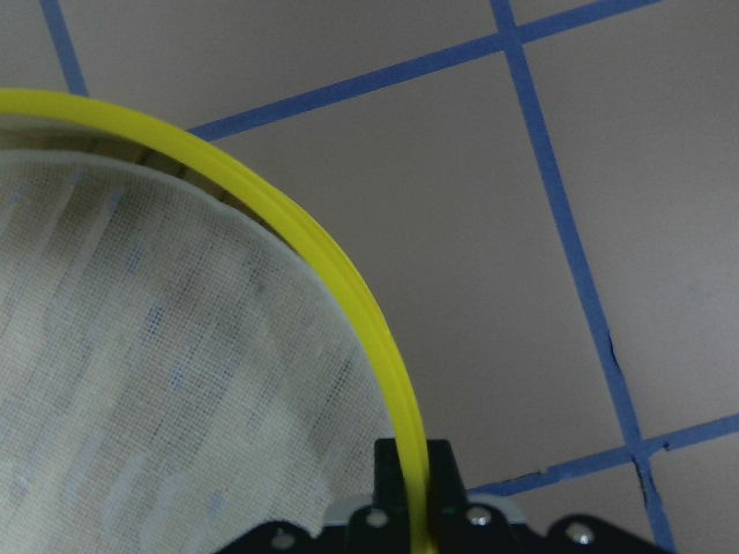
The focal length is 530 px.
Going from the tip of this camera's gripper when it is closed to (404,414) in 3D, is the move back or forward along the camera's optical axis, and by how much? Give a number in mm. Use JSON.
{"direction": "back", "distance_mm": 26}

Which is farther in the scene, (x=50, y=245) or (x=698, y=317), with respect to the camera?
(x=698, y=317)

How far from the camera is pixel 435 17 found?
0.942ft

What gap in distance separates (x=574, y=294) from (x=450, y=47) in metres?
0.15

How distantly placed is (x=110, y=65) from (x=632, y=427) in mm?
351

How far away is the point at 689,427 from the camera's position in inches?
11.52

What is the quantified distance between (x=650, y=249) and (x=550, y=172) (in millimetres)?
69

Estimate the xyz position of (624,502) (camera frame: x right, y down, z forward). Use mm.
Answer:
(138, 128, 296)

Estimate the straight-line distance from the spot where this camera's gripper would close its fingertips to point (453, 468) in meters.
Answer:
0.03

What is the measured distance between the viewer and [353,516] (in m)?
0.11

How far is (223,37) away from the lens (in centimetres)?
29.1

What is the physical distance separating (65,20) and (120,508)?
0.26m

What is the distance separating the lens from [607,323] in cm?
29.2

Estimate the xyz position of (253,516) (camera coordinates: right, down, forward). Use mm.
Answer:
(-40, 79, 174)

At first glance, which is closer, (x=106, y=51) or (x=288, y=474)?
(x=288, y=474)

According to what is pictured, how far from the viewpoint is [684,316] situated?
29.0 centimetres

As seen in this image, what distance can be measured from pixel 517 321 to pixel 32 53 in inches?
12.10

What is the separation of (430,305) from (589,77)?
0.490 ft

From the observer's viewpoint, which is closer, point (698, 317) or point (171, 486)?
point (171, 486)

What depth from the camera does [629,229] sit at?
0.948ft

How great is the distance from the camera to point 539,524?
298 millimetres

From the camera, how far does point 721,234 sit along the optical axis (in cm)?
28.7

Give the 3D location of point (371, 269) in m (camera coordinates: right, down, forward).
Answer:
(-0.003, -0.002, 0.295)

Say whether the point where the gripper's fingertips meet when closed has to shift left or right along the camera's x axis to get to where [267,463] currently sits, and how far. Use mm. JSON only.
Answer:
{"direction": "left", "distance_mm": 47}

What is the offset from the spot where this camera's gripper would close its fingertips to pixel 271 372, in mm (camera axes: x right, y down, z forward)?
(-45, -28, 15)
